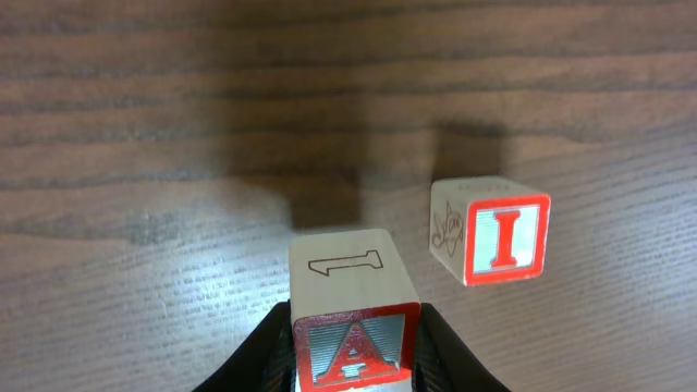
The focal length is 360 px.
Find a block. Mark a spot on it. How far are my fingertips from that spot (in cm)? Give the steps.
Where the fingertips would meet: at (347, 321), depth ≈ 9.5 cm
Block: at (354, 299), depth ≈ 8.1 cm
Forward = object depth - fingertip depth = 8.1 - 9.5 = -1.4 cm
Right of the fingertips ≈ 0.2 cm
Down from the fingertips ≈ -1.0 cm
Distance = √(forward² + right² + down²) = √((-1.4)² + 0.2² + (-1.0)²) = 1.7 cm
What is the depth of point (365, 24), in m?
0.120
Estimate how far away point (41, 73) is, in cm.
10.7
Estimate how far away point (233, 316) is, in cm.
13.8
